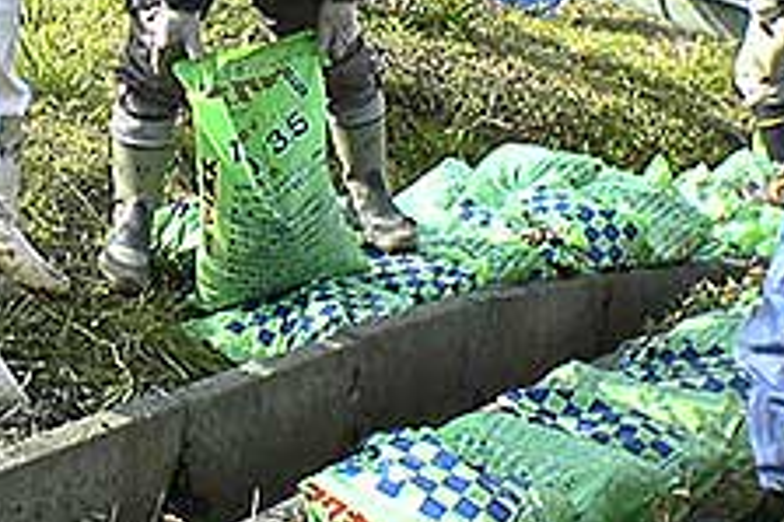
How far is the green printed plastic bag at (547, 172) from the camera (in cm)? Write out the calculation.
Endpoints: (474, 187), (602, 160)
True span ~ 34.3 cm
Span in the image = sqrt((602 - 474)**2 + (187 - 160)**2) = 131 px
Focal length ~ 1980 px
Distance from the camera = focal length * true span / span in the image = 1980 * 34.3 / 131 = 518.4 cm
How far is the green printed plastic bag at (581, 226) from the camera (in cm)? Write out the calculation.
Endpoints: (512, 226), (638, 226)
True span ~ 30.8 cm
Span in the image = 638 - 512 = 126 px
Distance from the camera = focal length * true span / span in the image = 1980 * 30.8 / 126 = 484.0 cm
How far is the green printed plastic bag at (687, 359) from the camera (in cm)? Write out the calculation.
Endpoints: (613, 360), (746, 380)
True span ~ 29.1 cm
Span in the image = sqrt((746 - 613)**2 + (380 - 360)**2) = 134 px
Distance from the camera = focal length * true span / span in the image = 1980 * 29.1 / 134 = 430.0 cm
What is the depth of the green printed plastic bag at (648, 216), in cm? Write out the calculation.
Endpoints: (614, 168), (667, 265)
True span ~ 27.6 cm
Span in the image = sqrt((667 - 614)**2 + (265 - 168)**2) = 111 px
Distance from the camera = focal length * true span / span in the image = 1980 * 27.6 / 111 = 492.3 cm
